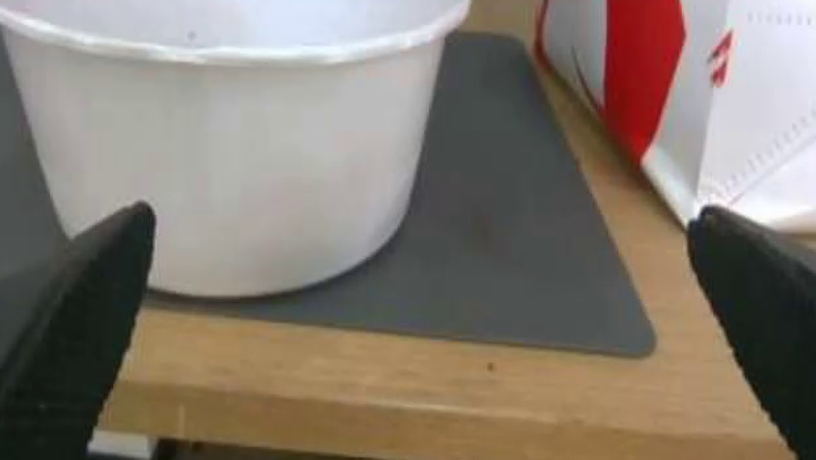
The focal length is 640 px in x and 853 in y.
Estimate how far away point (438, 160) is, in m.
0.406
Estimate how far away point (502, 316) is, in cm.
28.8
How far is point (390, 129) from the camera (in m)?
0.273
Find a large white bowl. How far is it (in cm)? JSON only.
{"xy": [228, 71], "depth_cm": 22.3}
